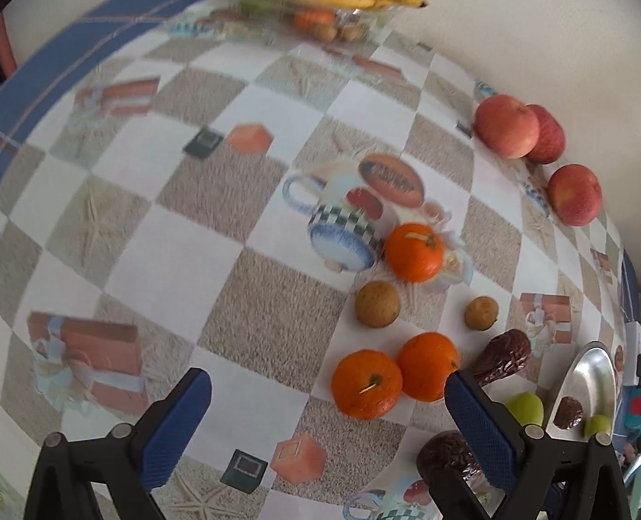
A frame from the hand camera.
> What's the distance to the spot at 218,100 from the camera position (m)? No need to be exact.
Approximately 0.18 m.
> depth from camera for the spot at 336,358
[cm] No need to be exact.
Approximately 15 cm.
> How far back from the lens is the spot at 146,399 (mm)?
Approximately 118 mm.
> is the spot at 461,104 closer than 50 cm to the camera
Yes.
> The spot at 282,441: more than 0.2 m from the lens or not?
No.
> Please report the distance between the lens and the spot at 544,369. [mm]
Approximately 187 mm.
